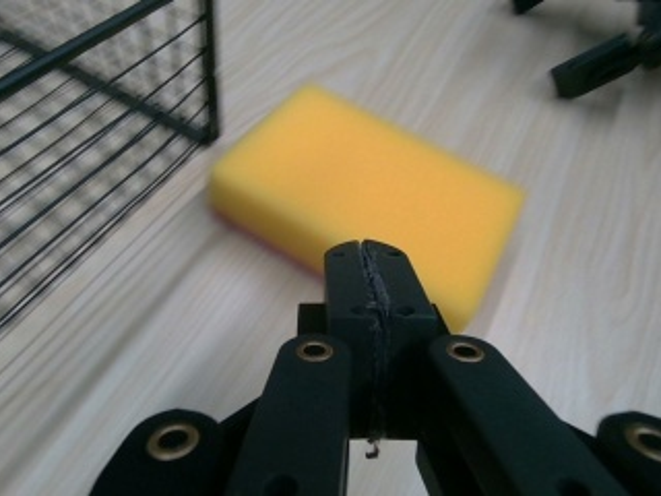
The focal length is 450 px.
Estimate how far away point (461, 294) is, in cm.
15.0
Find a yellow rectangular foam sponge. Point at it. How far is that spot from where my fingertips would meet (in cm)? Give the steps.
Where the fingertips would meet: pixel (360, 278), depth ≈ 11.4 cm
Yellow rectangular foam sponge: pixel (329, 178), depth ≈ 17.0 cm
Forward = object depth − fingertip depth = 17.0 − 11.4 = 5.6 cm
Right of the fingertips ≈ -0.7 cm
Down from the fingertips ≈ -3.4 cm
Total distance = √(forward² + right² + down²) = √(5.6² + (-0.7)² + (-3.4)²) = 6.6 cm
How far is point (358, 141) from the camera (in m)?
0.182
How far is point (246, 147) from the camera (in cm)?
17.2
